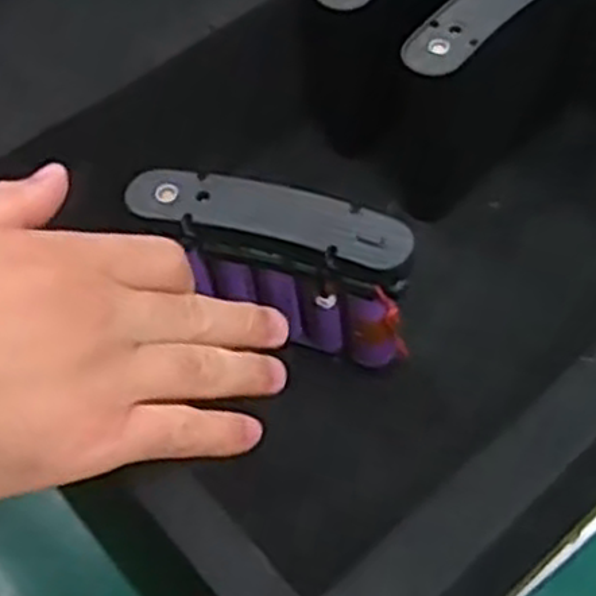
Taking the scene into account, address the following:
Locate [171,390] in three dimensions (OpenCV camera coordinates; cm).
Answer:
(-4.3, 3.1, 32.7)

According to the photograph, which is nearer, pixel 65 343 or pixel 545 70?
pixel 65 343

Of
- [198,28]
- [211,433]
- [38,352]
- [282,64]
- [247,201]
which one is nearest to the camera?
[38,352]

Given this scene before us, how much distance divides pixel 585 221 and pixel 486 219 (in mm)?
53

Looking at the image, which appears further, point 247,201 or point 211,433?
point 247,201

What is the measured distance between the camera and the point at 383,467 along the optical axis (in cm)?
42.3

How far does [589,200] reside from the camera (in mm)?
519

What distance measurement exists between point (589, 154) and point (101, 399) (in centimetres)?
34.6

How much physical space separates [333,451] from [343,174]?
0.566 ft

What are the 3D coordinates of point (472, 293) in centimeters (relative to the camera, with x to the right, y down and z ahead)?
(9.0, -0.2, 49.2)

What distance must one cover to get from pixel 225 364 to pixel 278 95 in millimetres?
224

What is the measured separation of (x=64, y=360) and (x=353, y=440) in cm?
17.1

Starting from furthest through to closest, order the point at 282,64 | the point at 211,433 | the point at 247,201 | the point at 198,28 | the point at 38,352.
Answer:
the point at 282,64
the point at 198,28
the point at 247,201
the point at 211,433
the point at 38,352

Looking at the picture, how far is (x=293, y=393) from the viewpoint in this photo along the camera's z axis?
444mm

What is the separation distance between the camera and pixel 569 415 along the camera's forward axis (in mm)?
332

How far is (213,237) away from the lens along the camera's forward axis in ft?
1.333

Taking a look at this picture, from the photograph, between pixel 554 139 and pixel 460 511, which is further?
pixel 554 139

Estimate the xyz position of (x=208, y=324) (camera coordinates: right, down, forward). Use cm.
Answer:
(-3.3, 1.0, 35.6)

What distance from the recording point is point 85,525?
1.445 feet

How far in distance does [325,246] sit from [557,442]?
4.81 inches

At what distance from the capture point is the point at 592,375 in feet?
1.116

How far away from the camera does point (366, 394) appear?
0.451 metres

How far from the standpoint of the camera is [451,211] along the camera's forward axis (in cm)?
51.8
